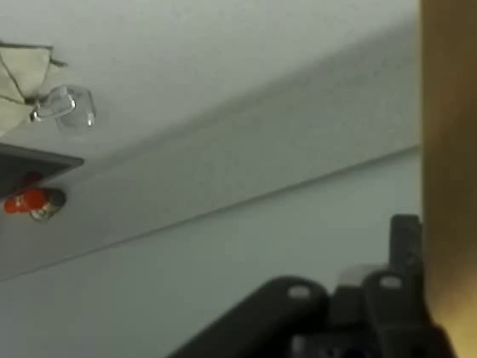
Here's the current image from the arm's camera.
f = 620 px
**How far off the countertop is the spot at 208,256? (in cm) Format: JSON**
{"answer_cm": 14.6}

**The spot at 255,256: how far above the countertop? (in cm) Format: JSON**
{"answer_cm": 15.8}

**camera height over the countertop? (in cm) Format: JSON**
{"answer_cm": 27.3}

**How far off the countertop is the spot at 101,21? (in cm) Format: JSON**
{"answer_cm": 0.0}

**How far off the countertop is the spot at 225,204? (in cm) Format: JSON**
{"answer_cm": 9.8}

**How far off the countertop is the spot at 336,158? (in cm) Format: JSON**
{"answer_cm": 8.9}

